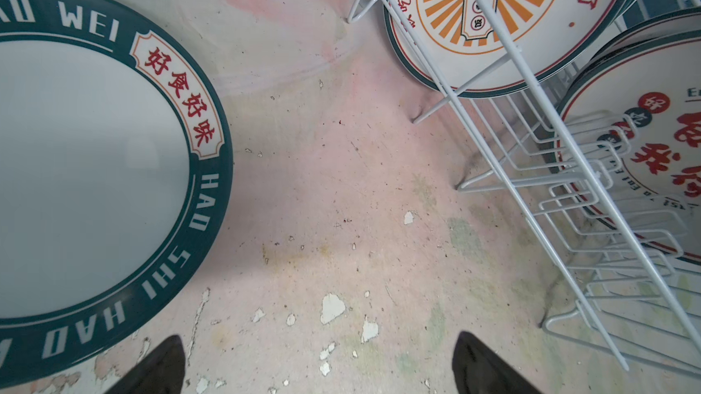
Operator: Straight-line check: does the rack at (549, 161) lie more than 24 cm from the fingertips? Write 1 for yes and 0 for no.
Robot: 1
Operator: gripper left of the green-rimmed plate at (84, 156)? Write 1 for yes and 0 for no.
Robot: 0
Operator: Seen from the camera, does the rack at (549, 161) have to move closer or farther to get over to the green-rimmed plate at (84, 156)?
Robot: Closer.
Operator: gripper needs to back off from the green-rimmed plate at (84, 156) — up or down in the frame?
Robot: Down.
